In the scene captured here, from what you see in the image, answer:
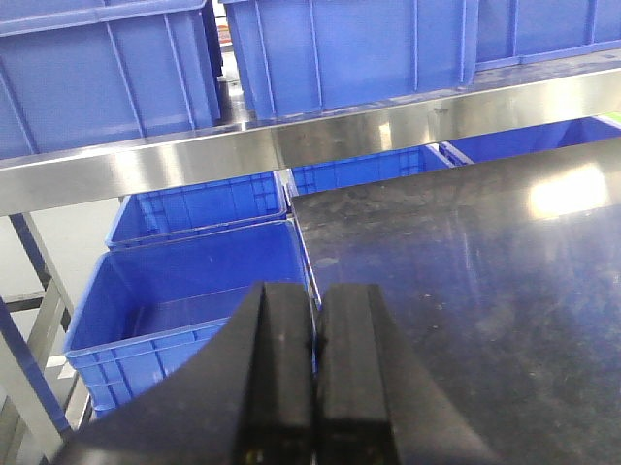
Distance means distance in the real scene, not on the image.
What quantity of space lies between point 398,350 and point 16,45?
615 millimetres

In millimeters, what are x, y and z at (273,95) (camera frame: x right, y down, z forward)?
(-35, -155, 640)

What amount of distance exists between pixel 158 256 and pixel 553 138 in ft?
3.14

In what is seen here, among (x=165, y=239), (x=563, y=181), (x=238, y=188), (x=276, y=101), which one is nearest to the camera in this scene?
(x=563, y=181)

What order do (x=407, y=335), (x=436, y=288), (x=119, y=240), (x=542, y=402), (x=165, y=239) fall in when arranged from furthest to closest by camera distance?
(x=119, y=240), (x=165, y=239), (x=436, y=288), (x=407, y=335), (x=542, y=402)

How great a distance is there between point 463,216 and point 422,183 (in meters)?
0.10

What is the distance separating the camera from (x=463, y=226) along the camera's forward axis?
0.52 m

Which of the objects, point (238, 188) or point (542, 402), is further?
point (238, 188)

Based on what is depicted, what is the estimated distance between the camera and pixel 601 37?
0.78 meters

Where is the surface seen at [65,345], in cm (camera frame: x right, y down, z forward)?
(-41.2, 23.7, 85.2)

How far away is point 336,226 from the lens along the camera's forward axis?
55.9 centimetres

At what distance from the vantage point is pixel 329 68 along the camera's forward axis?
25.15 inches

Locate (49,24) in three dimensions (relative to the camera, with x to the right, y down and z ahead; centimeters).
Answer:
(-27.8, -20.9, 54.0)

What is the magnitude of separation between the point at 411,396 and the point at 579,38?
884 millimetres

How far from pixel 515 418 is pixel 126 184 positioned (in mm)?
487

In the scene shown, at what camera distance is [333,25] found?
24.24 inches

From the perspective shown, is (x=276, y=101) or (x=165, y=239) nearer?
(x=276, y=101)

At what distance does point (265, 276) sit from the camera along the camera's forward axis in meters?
1.19

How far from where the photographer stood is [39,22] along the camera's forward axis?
0.54 metres

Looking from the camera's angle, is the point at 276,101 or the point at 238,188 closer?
the point at 276,101

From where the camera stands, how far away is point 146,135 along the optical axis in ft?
2.04

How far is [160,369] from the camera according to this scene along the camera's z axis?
87.7 cm

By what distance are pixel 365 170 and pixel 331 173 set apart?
0.341 ft
